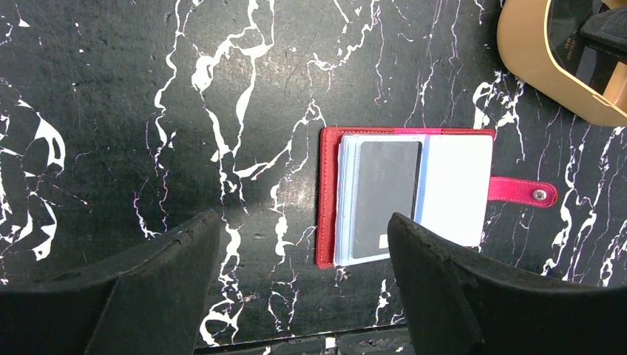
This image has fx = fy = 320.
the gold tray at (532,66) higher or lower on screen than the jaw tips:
Higher
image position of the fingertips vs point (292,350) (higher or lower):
Higher
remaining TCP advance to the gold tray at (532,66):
13 cm
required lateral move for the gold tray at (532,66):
Right
